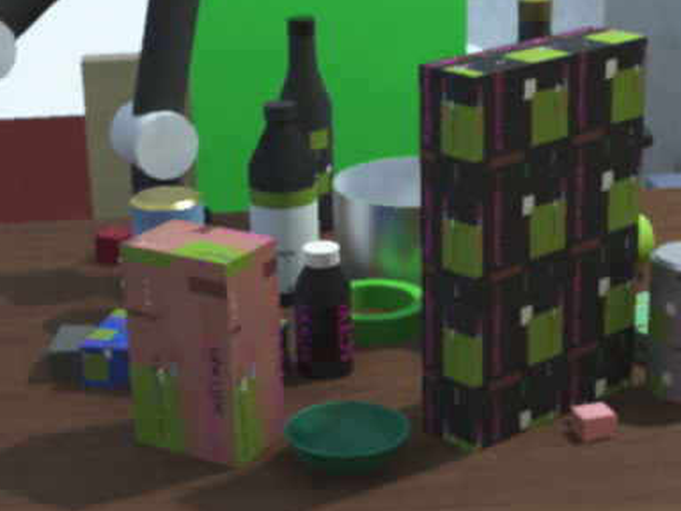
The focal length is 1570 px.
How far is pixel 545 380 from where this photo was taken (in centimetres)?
123.6

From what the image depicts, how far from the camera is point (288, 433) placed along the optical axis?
117.9cm

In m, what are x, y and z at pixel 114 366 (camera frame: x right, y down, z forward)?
(-0.192, 0.094, 1.329)

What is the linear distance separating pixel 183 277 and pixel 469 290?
0.211 meters

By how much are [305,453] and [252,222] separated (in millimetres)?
390

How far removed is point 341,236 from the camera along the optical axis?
154.4 cm

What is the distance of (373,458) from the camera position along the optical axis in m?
1.148

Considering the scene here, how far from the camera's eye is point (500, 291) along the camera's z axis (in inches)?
46.32

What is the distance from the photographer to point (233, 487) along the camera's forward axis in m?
1.164

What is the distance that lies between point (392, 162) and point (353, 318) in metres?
0.276

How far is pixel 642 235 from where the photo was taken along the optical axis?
1.522 meters

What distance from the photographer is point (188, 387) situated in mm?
1191

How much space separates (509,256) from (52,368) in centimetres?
42.7

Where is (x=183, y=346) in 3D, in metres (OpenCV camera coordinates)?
(-0.118, 0.069, 1.181)

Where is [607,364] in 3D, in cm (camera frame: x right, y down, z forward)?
(21.9, 8.9, 128.3)

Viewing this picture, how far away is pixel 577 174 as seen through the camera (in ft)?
3.937
